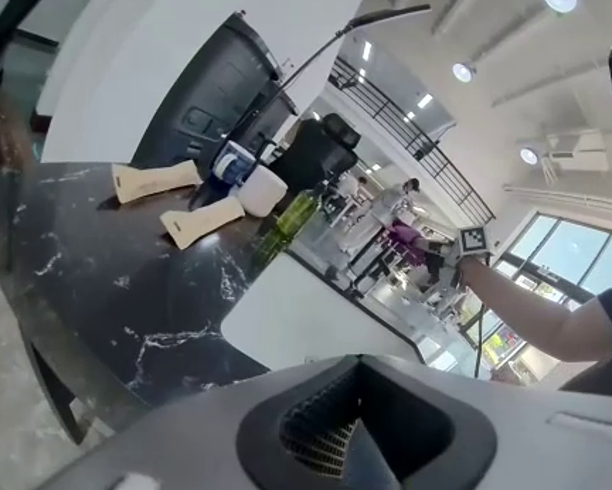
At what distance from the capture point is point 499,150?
3830 mm

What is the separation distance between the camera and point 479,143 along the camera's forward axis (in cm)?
404.8

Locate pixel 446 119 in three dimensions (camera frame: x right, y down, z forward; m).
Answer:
(3.438, -3.311, 4.239)

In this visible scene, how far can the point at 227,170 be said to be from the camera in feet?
1.493

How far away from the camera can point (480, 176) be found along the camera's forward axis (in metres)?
4.412

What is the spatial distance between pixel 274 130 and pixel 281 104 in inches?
11.62

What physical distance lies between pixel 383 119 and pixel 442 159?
1944mm

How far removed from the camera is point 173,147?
97.3cm

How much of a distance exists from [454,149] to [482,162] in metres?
0.865

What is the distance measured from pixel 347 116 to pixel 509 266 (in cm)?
554.7

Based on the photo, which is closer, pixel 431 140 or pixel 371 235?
pixel 371 235

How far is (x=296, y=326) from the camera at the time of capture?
11.51 inches

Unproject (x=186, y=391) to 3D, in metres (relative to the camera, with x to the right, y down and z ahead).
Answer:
(-0.089, 0.100, 0.129)

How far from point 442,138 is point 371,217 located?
388.0 centimetres

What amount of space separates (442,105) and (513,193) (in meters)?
3.094

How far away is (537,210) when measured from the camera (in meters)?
3.354

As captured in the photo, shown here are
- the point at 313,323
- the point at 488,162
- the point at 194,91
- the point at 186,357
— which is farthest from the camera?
the point at 488,162

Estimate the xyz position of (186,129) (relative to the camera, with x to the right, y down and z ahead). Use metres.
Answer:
(-0.603, -0.552, 0.953)

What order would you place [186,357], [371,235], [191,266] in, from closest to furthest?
[186,357] → [191,266] → [371,235]

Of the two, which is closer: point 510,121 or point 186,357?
point 186,357

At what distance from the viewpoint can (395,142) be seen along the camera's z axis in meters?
4.880

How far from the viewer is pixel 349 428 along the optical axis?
0.086 metres
